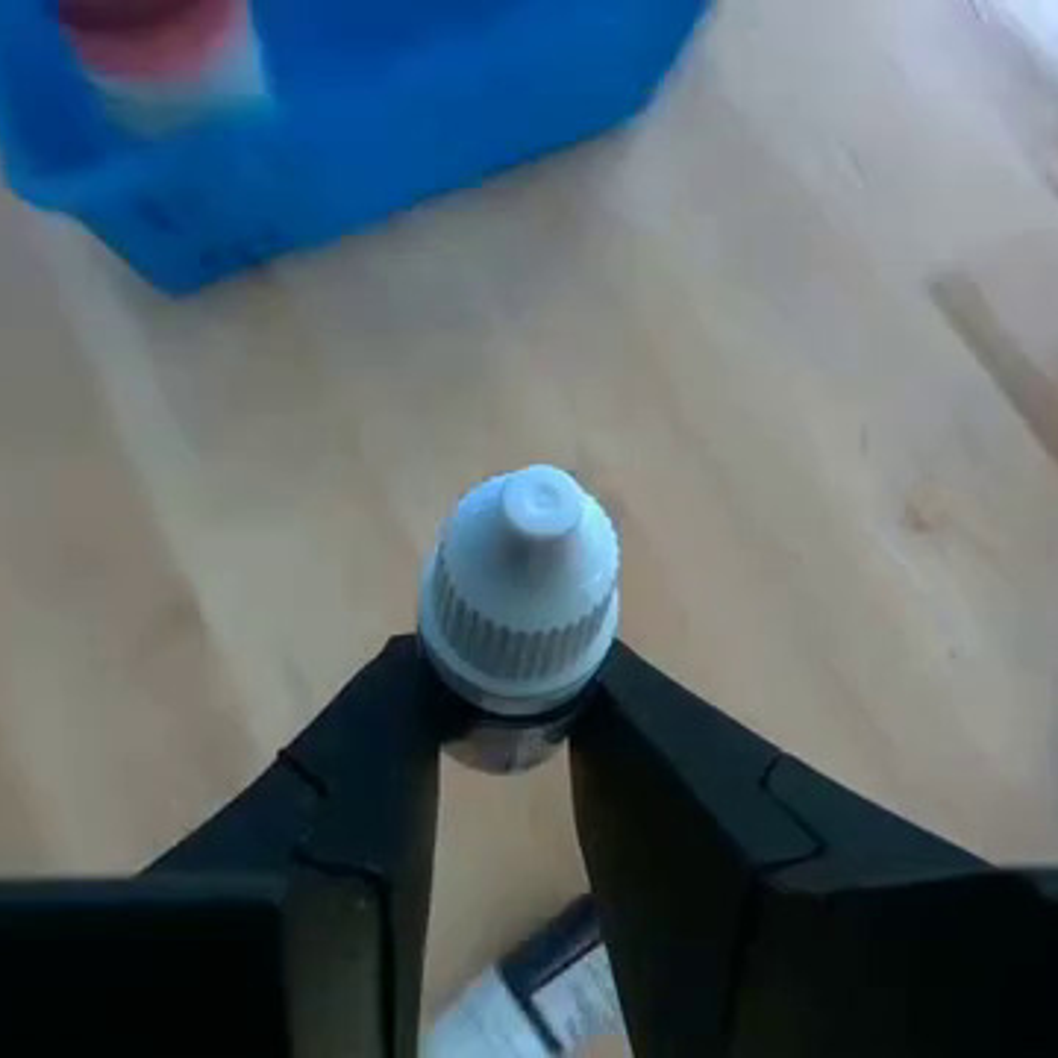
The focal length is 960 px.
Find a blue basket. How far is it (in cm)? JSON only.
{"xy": [430, 89], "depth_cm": 18.1}
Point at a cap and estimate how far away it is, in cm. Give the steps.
Location: (515, 615)
Edges: (470, 698), (578, 483)
Apparent span = sqrt((578 - 470)**2 + (698 - 483)**2) = 241 px
Physical span ~ 2.2 cm
Depth = focal length * physical span / apparent span = 960 * 2.2 / 241 = 8.8 cm
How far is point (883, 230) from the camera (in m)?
0.22
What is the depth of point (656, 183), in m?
0.23
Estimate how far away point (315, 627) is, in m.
0.20
